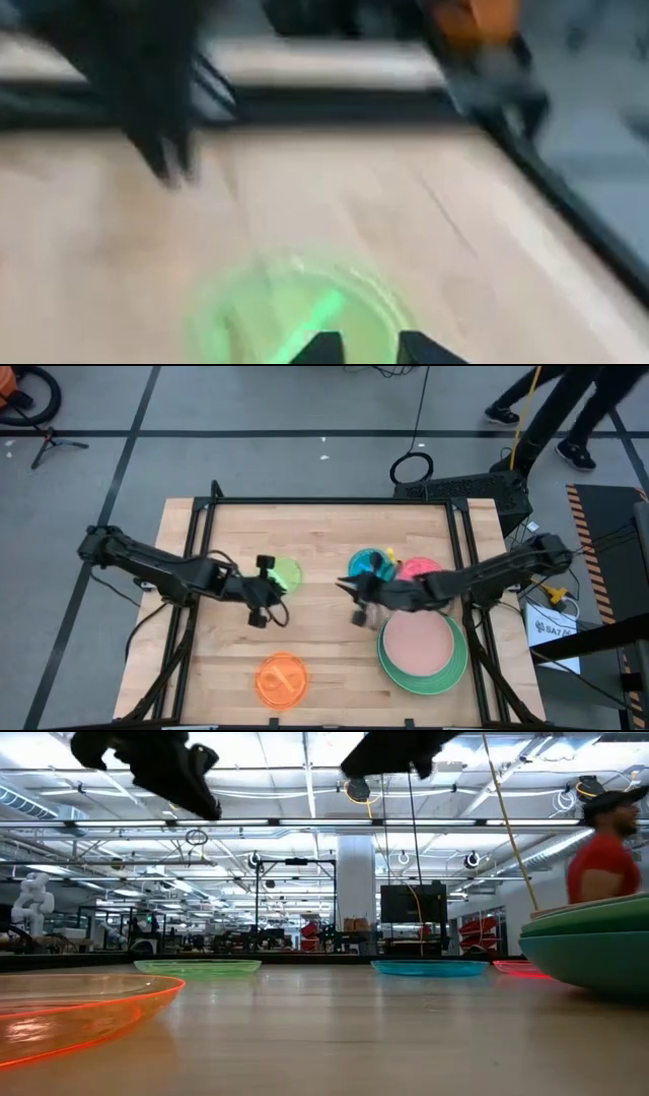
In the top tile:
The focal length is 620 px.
Work out how far the gripper fingertips are from the yellow-green plate at 295,327. In centimeters, please. A rough figure will do. Tell me briefly. roughly 30 cm
